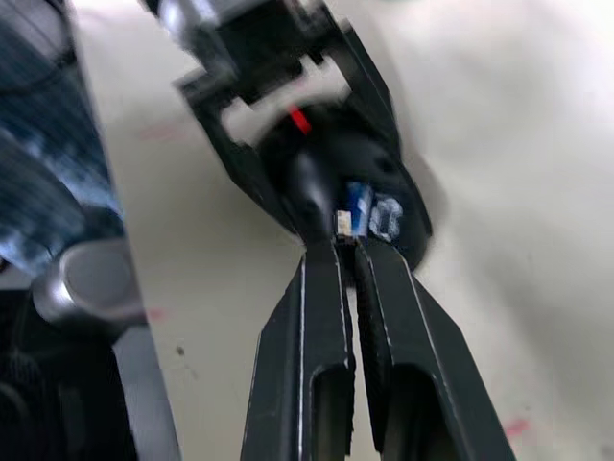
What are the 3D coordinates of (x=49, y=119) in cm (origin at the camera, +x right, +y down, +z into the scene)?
(-57.9, -23.7, 83.6)

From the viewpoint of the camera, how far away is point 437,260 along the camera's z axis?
0.177m

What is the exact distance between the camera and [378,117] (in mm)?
184

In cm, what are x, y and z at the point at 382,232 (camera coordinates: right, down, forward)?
(3.5, 0.4, 17.0)

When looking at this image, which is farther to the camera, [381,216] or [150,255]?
[150,255]

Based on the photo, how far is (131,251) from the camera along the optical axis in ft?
0.719

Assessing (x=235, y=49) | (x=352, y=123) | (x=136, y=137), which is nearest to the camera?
(x=235, y=49)

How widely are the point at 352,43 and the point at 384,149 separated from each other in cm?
5.2

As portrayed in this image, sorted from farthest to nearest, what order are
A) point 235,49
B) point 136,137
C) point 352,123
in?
point 136,137
point 352,123
point 235,49

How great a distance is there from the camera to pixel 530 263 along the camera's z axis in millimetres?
166

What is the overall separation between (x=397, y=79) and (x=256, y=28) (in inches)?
3.61

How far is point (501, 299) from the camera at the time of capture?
0.164 m

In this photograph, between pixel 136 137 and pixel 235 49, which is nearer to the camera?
pixel 235 49

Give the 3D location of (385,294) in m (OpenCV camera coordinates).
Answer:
(0.015, 0.013, 0.068)

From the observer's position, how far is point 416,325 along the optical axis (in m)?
0.063

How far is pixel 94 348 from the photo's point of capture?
34.0cm

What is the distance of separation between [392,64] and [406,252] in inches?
4.53

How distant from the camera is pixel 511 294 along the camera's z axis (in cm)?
16.4

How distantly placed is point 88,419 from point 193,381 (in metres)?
0.160

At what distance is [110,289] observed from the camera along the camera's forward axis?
35.3 cm

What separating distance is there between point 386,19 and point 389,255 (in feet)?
0.668

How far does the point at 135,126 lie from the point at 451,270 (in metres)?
0.215

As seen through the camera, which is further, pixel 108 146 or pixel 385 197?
pixel 108 146
